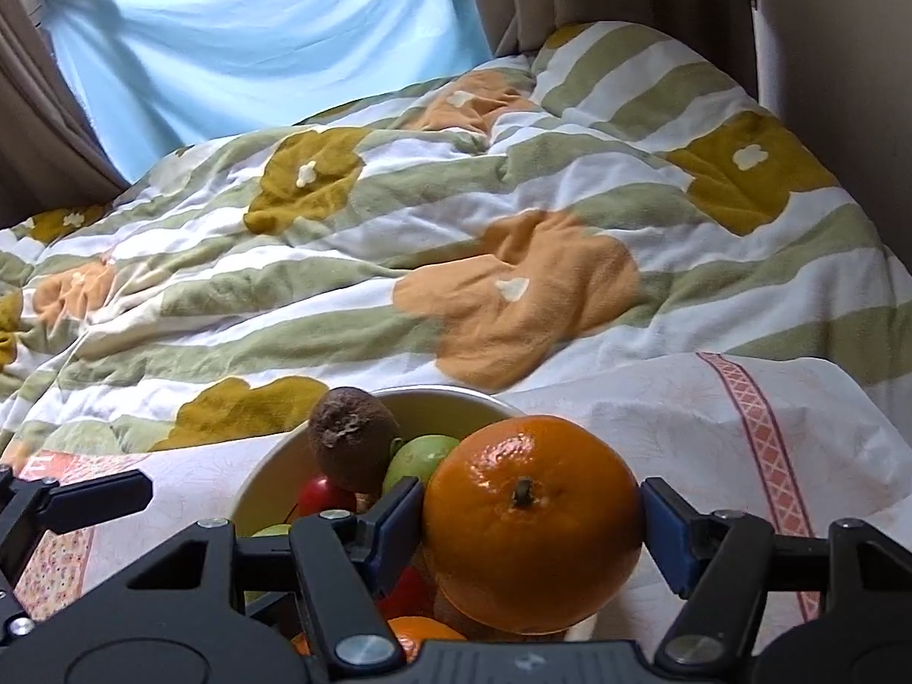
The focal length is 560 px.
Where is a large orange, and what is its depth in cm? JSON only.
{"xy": [534, 508], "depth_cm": 11.6}
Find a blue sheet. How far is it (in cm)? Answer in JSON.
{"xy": [296, 7], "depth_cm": 109.0}
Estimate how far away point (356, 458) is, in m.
0.245
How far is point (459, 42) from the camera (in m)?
1.224
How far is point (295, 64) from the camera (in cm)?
119.6
